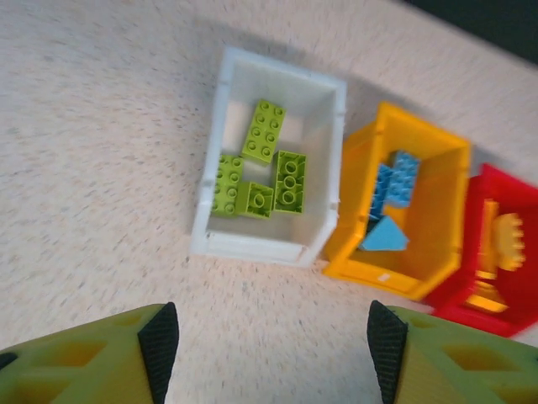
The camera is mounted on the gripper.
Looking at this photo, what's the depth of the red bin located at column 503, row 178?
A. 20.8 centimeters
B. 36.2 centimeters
B

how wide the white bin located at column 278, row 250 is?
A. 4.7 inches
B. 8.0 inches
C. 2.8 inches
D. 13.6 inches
A

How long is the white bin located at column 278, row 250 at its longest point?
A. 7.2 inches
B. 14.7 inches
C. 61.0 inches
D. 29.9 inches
A

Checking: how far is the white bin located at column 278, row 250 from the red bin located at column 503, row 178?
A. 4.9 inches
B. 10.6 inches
B

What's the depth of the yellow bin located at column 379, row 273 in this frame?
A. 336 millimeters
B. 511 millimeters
A

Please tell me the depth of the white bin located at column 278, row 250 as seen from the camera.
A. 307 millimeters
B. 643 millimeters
A

